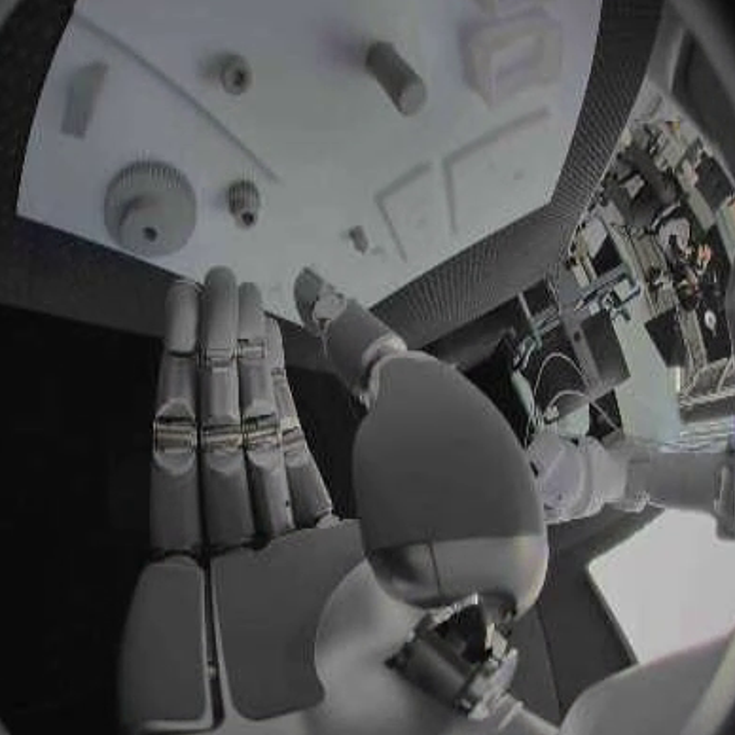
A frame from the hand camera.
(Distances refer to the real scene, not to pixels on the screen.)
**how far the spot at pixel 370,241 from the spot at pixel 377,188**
2.4 in

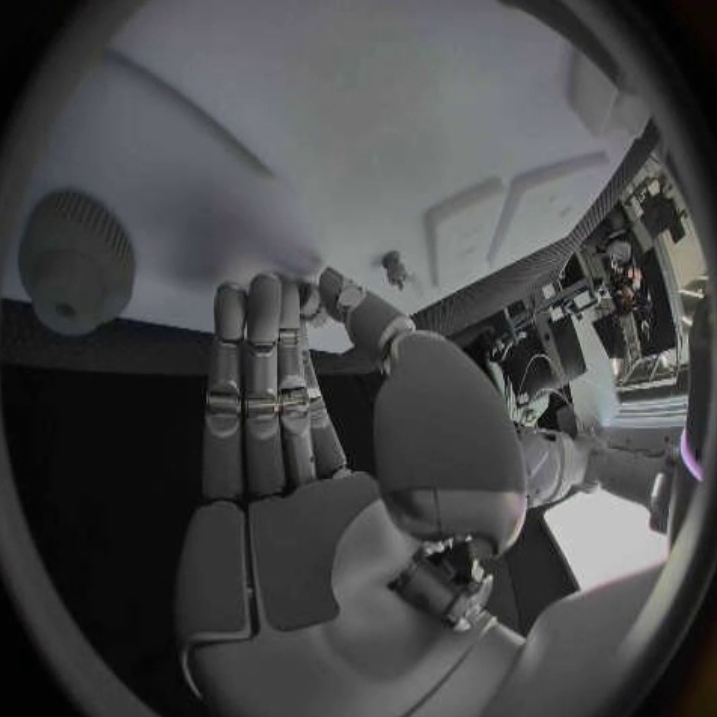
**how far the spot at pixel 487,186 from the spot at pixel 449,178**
1.2 in

